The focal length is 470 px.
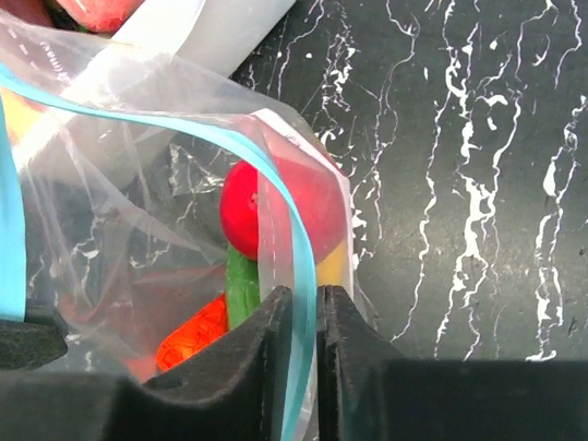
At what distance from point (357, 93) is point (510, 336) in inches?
9.15

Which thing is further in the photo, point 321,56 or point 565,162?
point 321,56

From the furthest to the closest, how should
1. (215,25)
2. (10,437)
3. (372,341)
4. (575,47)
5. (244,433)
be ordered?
1. (575,47)
2. (215,25)
3. (372,341)
4. (244,433)
5. (10,437)

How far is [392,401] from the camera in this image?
0.117 ft

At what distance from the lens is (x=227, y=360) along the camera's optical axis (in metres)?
0.087

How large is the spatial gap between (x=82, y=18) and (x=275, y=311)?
342 millimetres

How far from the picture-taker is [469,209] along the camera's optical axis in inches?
14.45

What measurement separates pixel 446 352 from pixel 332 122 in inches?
8.23

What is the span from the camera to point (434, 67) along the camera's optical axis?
392 millimetres

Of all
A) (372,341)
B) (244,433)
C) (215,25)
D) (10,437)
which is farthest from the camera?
(215,25)

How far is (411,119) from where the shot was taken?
1.276ft

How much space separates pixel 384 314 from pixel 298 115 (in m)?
0.180

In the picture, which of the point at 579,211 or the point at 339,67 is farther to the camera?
the point at 339,67

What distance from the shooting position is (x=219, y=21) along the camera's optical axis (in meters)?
0.345

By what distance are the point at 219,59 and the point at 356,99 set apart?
0.115m

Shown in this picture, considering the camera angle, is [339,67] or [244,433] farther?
[339,67]

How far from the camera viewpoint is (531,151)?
36.3 cm

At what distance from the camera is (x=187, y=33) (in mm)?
312

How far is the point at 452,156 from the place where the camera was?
377 millimetres

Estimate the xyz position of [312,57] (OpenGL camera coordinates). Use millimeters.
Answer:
(17, 141, -417)

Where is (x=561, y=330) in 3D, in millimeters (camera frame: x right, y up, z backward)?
(202, -83, -338)

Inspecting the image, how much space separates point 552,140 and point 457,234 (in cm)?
10.6

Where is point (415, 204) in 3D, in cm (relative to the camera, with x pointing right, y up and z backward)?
(9.8, 1.3, -37.7)
